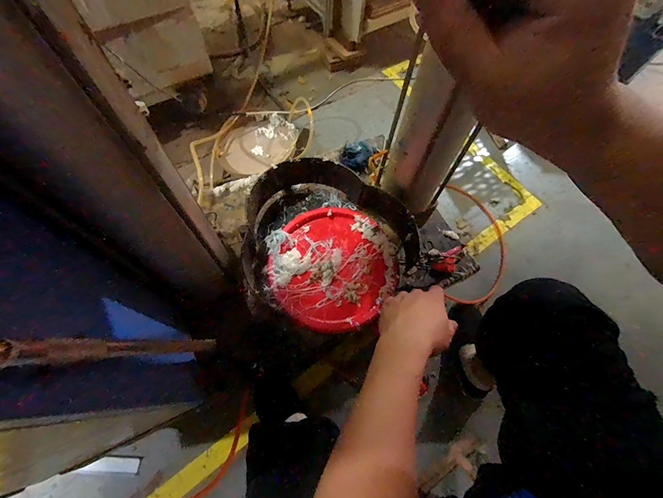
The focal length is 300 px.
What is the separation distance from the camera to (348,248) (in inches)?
28.72

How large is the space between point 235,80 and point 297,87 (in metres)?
0.261

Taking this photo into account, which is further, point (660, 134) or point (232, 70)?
point (232, 70)

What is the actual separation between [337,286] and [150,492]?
0.630m

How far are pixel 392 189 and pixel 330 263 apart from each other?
0.225 m

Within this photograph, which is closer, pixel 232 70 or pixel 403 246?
pixel 403 246

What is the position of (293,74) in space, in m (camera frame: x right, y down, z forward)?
(-0.170, -0.785, 1.332)

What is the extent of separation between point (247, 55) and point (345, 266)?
1.177m

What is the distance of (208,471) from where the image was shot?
694 mm

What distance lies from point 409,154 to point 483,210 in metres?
0.586

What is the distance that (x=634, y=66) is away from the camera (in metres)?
1.187

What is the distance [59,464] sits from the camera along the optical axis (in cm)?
55.0

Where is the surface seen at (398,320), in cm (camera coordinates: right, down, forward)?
(8.2, 8.7, 36.0)

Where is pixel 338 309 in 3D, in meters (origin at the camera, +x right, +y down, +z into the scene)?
(0.016, 0.136, 0.665)

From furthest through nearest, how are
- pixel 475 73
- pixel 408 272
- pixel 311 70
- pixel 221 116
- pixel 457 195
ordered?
pixel 311 70
pixel 221 116
pixel 457 195
pixel 408 272
pixel 475 73

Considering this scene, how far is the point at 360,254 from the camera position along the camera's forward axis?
2.376 ft

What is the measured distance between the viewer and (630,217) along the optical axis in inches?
8.91

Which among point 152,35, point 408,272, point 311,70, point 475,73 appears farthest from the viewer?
point 311,70

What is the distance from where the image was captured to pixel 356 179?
2.341 feet

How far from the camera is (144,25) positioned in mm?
822

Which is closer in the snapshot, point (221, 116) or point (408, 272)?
point (408, 272)

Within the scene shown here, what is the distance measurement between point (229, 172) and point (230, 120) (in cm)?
21.9

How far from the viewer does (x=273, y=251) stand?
0.705 m
